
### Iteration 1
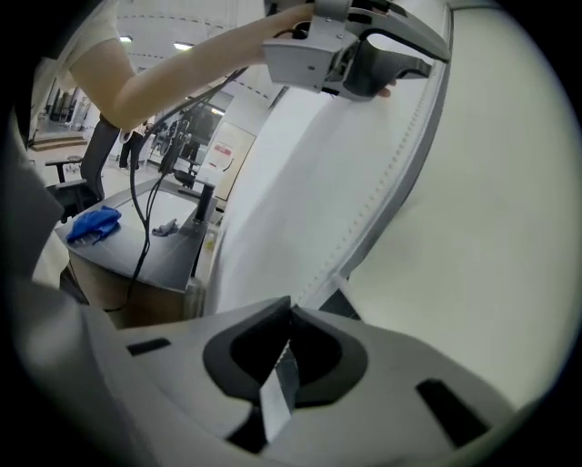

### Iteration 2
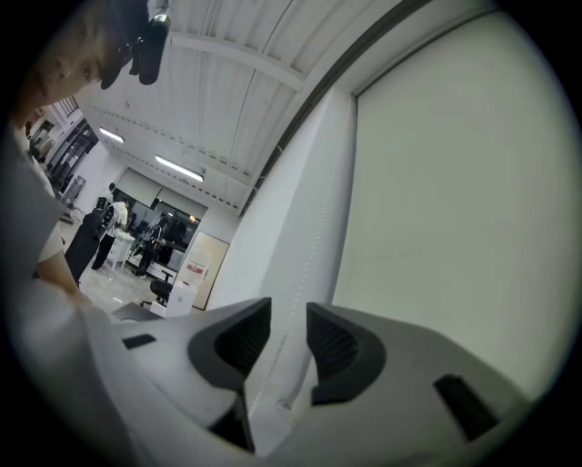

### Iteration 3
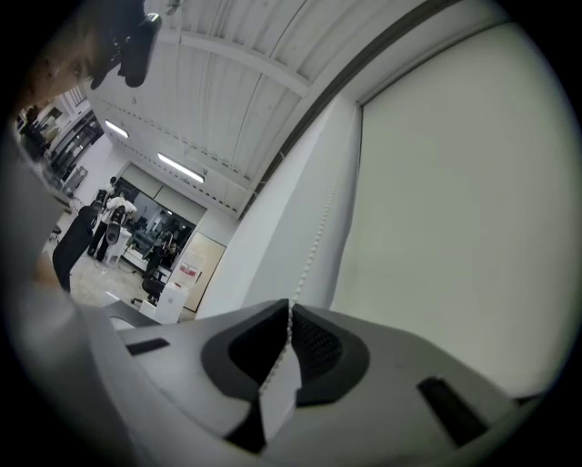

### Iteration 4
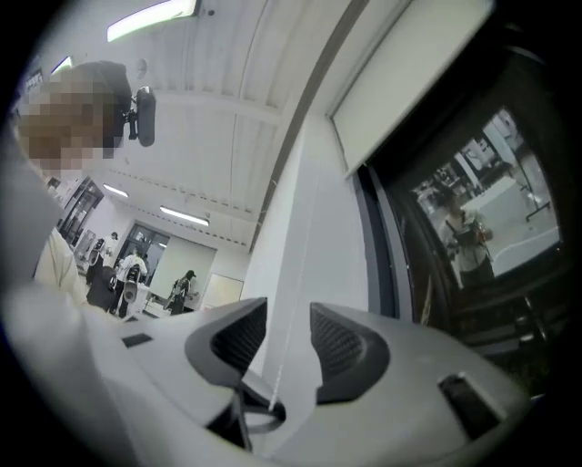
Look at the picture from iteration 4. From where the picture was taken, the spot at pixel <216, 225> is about 3.2m away.
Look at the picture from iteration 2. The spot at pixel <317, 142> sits 0.3m from the camera.
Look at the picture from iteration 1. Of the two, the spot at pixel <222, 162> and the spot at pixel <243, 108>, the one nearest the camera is the spot at pixel <222, 162>.
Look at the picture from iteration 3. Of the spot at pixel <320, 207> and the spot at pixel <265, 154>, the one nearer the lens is the spot at pixel <320, 207>.
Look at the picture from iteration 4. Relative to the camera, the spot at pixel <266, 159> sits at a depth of 1.5m.
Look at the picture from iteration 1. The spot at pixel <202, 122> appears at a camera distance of 2.6m.
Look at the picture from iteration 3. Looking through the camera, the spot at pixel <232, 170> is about 2.2m away.
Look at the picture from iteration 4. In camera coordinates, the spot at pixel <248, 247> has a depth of 3.8m.
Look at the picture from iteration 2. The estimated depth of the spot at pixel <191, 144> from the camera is 1.8m.
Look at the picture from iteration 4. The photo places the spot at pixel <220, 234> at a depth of 3.7m.
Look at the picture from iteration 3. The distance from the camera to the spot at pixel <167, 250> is 2.9m.
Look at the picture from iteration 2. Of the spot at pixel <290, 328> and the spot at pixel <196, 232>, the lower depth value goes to the spot at pixel <290, 328>.
